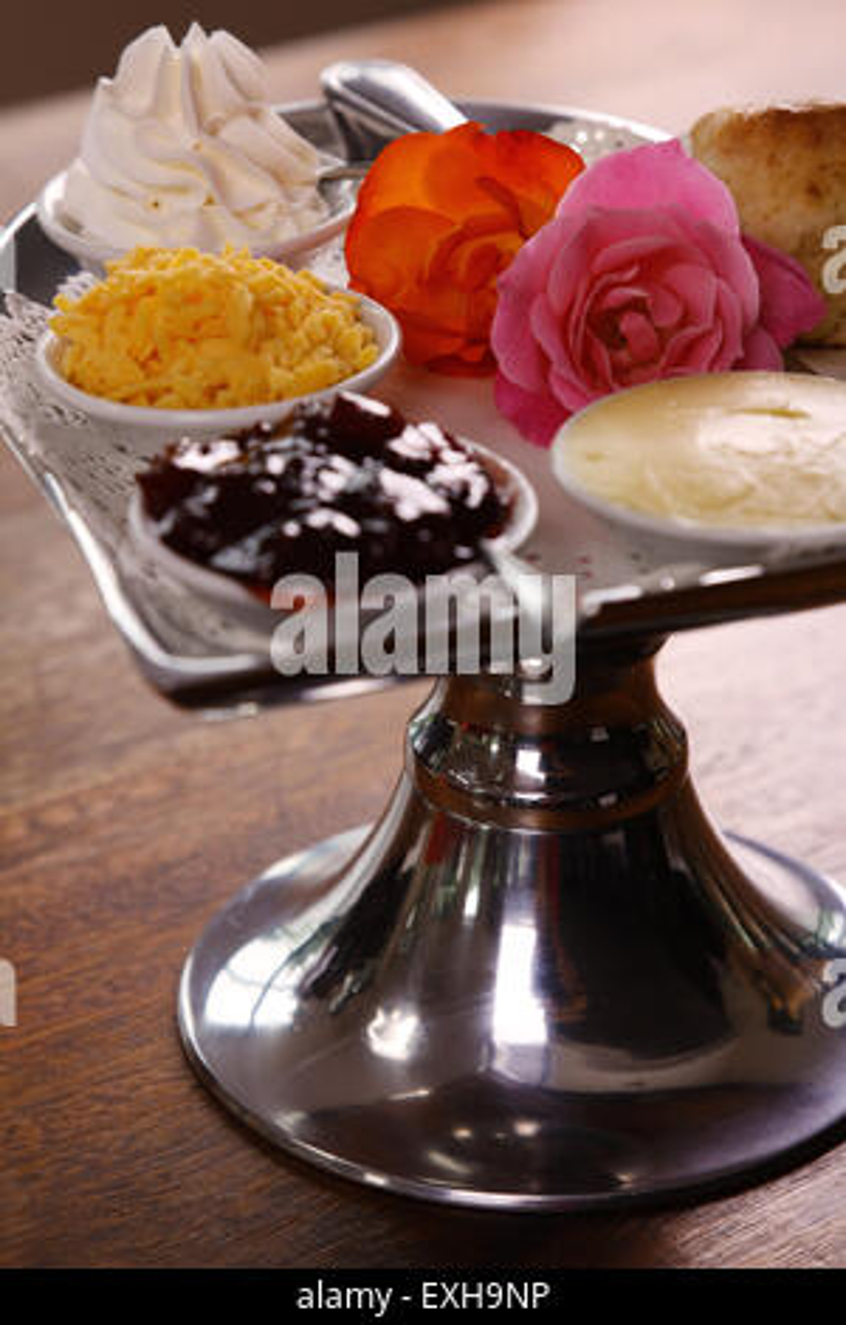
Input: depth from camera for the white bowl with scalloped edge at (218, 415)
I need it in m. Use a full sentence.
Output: In camera coordinates, the white bowl with scalloped edge at (218, 415) has a depth of 0.643 m.
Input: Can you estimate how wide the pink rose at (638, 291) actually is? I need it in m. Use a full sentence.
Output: The pink rose at (638, 291) is approximately 0.069 m in width.
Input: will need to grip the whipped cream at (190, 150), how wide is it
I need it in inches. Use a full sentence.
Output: To grasp the whipped cream at (190, 150), the gripper must open about 2.5 in.
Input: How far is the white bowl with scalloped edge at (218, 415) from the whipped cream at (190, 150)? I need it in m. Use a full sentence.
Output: distance from the white bowl with scalloped edge at (218, 415) to the whipped cream at (190, 150) is roughly 0.141 m
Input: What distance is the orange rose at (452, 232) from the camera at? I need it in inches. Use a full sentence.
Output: Along the camera's viewing axis, the orange rose at (452, 232) is 27.0 in out.
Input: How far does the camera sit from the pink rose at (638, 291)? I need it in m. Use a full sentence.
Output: The depth of the pink rose at (638, 291) is 0.660 m.
